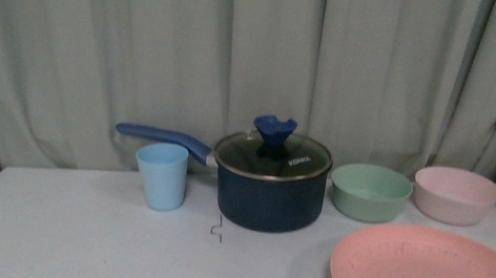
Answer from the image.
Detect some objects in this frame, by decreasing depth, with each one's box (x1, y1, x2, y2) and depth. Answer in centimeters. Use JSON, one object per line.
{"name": "green bowl", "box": [331, 164, 413, 222], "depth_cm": 69.2}
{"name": "light blue cup", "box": [137, 143, 189, 211], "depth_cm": 59.1}
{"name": "dark blue saucepan", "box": [116, 115, 332, 232], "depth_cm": 55.4}

